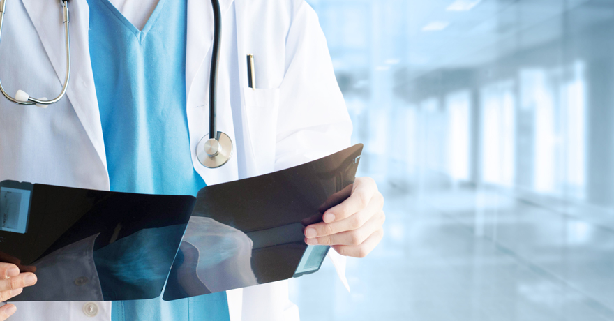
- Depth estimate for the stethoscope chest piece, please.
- 46.0 centimeters.
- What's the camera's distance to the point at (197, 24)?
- 54.0 centimeters.
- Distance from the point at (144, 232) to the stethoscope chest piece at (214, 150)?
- 11.9 centimeters.
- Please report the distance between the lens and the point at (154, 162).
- 49.8 centimeters.
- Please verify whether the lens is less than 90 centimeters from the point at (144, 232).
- Yep.
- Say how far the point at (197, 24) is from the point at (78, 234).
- 30.7 centimeters.
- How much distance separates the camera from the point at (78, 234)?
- 38.1 centimeters.
